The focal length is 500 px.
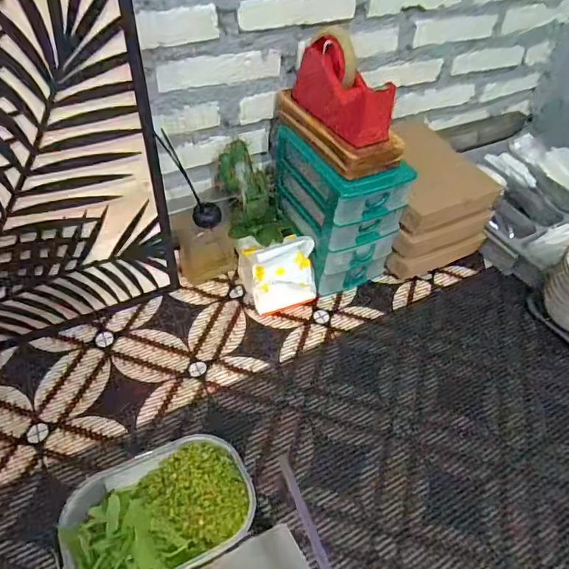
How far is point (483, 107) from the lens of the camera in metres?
1.100

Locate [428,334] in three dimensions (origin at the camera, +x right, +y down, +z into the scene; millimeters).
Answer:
(225, 79, 778)

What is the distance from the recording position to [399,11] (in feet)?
2.660

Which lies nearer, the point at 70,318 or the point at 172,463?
the point at 172,463

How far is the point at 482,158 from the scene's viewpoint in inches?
43.61

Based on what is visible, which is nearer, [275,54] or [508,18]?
[275,54]

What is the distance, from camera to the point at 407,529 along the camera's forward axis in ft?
1.898

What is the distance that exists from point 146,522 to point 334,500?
0.216 metres

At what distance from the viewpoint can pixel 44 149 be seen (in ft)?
1.959

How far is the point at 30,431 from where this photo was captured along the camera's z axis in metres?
0.626

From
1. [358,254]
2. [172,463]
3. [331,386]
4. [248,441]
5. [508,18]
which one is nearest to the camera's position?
[172,463]

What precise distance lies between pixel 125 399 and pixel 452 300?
1.759 feet

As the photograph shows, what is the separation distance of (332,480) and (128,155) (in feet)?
1.608

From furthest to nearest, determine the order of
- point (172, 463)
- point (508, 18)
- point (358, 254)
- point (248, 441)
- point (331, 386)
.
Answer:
1. point (508, 18)
2. point (358, 254)
3. point (331, 386)
4. point (248, 441)
5. point (172, 463)

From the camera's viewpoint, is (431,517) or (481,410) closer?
(431,517)

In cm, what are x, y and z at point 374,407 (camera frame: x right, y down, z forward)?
(12.4, 16.9, 68.1)

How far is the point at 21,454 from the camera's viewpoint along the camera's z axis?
0.606 m

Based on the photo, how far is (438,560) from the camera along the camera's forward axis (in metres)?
0.551

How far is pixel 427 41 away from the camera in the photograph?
0.880 m

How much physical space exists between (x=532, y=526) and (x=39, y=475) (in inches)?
23.10

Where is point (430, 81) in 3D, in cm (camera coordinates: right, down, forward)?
(28.3, -39.3, 96.3)

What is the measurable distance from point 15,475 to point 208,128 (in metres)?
0.540

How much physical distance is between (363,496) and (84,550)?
1.020 feet
